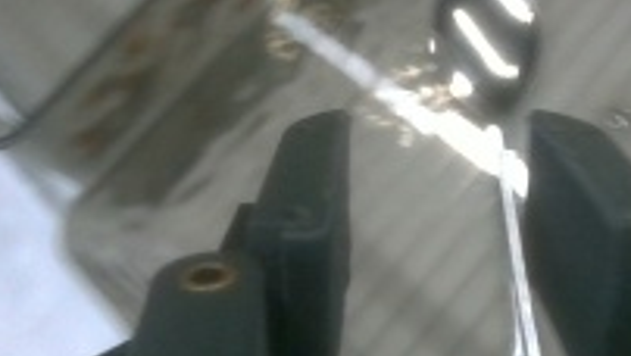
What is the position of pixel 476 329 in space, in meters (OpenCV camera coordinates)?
(0.049, 0.045, 0.205)

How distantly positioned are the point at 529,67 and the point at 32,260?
19.3cm

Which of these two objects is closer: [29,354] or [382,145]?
[382,145]

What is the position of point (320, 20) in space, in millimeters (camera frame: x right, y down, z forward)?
(2, -59, 252)

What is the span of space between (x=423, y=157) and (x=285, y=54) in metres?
0.068

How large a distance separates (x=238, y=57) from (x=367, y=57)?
5.1 centimetres

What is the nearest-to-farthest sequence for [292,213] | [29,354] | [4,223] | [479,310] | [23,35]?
[292,213] < [479,310] < [29,354] < [4,223] < [23,35]

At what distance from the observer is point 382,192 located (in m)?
0.227

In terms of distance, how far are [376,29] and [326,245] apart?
17.9 centimetres

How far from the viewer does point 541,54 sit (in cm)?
22.4

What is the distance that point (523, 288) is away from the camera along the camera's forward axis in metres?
0.204

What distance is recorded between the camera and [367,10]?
9.63 inches

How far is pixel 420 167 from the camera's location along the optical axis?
225 millimetres

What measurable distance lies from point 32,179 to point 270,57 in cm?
10.5

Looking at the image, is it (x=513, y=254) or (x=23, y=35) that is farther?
(x=23, y=35)

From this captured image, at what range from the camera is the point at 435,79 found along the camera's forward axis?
233mm

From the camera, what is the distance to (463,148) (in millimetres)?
222

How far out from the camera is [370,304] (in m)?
0.217

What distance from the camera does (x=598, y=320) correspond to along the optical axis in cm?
7.6

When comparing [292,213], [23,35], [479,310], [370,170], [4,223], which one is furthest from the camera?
[23,35]

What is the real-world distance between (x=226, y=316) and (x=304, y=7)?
206mm

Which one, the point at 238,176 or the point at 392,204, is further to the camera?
the point at 238,176

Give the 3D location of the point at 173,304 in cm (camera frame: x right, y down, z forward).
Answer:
(-1.4, 1.2, 6.9)
